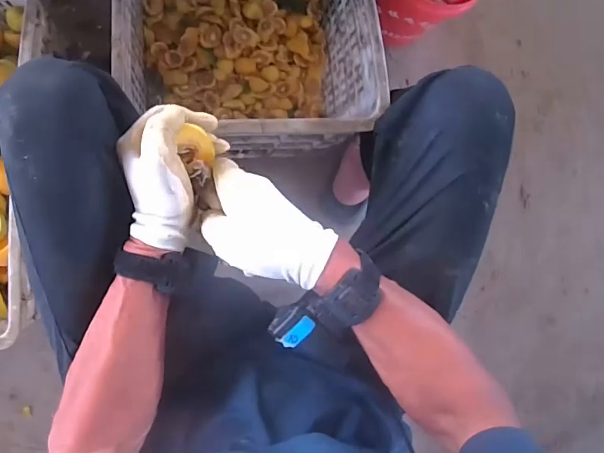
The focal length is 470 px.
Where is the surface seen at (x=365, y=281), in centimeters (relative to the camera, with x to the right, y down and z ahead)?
(5.0, 4.3, 36.5)

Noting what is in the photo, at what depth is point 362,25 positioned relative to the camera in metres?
0.617

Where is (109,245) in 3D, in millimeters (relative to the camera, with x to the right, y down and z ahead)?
(-161, 18, 375)

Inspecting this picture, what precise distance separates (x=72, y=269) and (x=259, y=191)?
171mm

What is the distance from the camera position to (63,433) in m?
0.325

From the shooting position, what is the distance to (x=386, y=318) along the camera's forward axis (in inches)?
14.43

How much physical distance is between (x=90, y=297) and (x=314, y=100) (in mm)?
556

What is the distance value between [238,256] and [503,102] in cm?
28.3

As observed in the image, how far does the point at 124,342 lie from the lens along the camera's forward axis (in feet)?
1.190

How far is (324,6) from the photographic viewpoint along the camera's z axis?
0.760 metres

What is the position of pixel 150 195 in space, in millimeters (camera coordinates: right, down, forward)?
(-124, -25, 371)

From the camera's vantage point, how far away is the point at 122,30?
534 millimetres

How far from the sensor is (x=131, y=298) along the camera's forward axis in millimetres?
368

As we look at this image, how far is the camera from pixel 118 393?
35.2cm

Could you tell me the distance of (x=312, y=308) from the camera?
0.380 meters
